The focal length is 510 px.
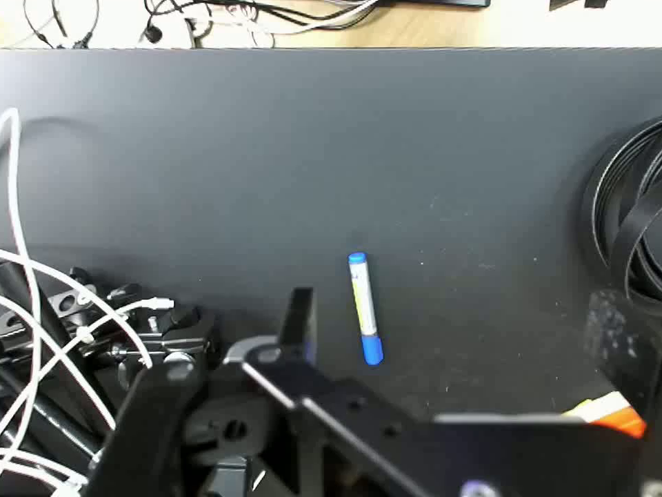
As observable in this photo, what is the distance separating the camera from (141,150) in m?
0.514

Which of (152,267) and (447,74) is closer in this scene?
(447,74)

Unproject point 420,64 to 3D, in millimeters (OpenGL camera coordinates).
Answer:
(86, 175, -479)

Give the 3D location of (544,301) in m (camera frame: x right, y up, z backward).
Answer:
(0.234, -0.058, -0.542)

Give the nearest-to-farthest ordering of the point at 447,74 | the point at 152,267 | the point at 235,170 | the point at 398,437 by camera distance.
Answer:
the point at 398,437, the point at 447,74, the point at 235,170, the point at 152,267

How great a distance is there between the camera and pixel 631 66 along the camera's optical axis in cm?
47.2

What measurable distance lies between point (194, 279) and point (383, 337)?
216mm

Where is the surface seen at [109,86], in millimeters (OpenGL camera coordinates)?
(-210, 155, -498)

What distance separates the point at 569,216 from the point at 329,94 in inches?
10.87

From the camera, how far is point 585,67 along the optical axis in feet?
1.554

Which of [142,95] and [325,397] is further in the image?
[142,95]

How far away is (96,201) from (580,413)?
1.915ft

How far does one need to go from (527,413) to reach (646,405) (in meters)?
0.509

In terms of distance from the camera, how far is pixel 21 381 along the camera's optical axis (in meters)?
0.482

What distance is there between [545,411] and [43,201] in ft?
1.962

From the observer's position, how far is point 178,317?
0.530m

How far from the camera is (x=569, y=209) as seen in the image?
51.2 centimetres

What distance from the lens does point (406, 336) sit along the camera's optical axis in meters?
0.563

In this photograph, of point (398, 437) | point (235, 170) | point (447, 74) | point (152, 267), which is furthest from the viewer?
point (152, 267)

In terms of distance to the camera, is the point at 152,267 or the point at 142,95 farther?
the point at 152,267

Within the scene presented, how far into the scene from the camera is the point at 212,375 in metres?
0.117

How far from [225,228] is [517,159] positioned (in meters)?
0.306

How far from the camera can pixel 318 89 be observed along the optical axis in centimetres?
49.0
